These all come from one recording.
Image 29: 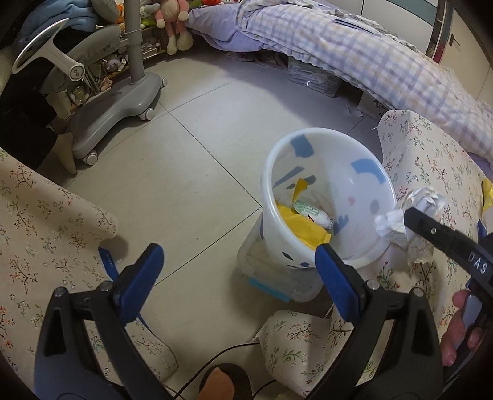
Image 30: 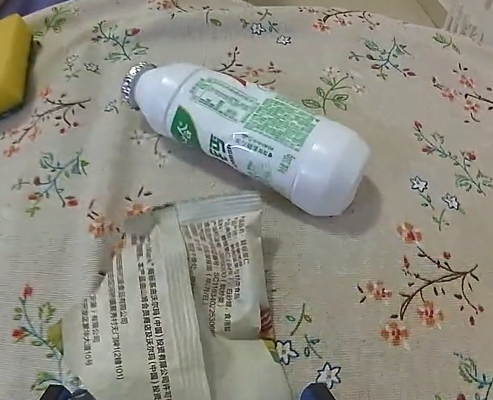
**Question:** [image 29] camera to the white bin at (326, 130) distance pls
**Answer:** About 23.3 centimetres.

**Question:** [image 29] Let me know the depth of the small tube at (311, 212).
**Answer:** Roughly 33.0 centimetres.

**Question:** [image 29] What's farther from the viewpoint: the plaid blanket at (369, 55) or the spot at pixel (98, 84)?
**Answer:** The spot at pixel (98, 84) is further away.

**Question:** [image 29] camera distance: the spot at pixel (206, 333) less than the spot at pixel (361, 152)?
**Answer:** No.

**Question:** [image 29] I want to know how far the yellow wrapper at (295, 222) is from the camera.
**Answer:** 30.4 centimetres, roughly.

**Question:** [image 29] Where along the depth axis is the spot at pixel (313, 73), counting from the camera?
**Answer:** Roughly 73.0 centimetres from the viewpoint.

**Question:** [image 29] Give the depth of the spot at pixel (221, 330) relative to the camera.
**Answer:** 36.9 centimetres or so.

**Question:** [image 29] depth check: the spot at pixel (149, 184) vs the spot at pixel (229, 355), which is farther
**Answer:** It would be the spot at pixel (149, 184).

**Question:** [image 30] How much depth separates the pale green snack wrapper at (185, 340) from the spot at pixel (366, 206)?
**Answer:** Around 5.5 centimetres, I think.

